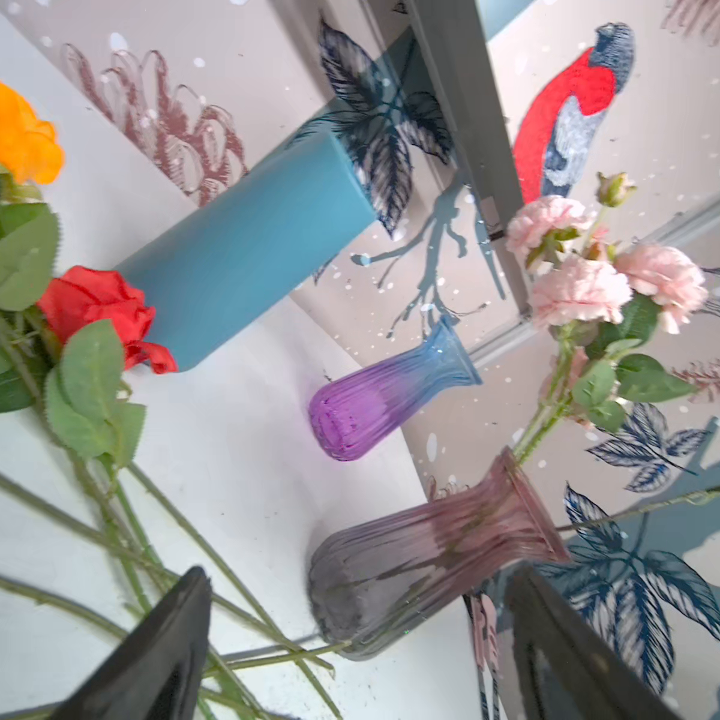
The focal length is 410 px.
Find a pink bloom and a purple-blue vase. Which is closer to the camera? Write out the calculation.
Pink bloom: pixel (582, 291), depth ≈ 31.5 cm
Purple-blue vase: pixel (362, 406), depth ≈ 53.2 cm
Depths: 31.5 < 53.2
Answer: pink bloom
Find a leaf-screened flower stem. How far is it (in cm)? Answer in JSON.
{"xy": [26, 588], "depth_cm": 18.7}
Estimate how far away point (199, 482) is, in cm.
31.9
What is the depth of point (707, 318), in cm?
79.5
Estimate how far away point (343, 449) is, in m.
0.541
